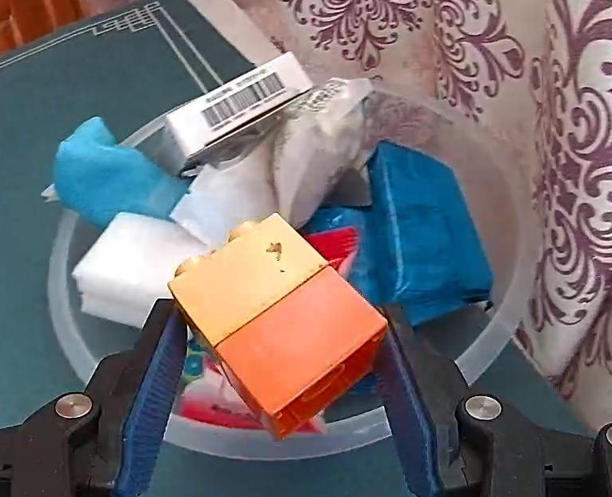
Input: Report the point-to-point distance between pixel 325,439 and pixel 598,141. (Unit: cm) Just the number.
Output: 12.2
Input: Find which of pixel 522,127 and pixel 81,271 lies farther from the camera.
Output: pixel 522,127
Input: Between pixel 567,418 and pixel 184,2, how much farther out is the latter? (Unit: cm) Just the number.
Output: 32.4
Input: Depth ordering question: pixel 212,396 in front of pixel 598,141 relative to the camera? (Y/N)
Output: N.
Input: How far is pixel 325,439 from me, looking through this camera? (Unit: cm) Just the number.
Output: 14.9
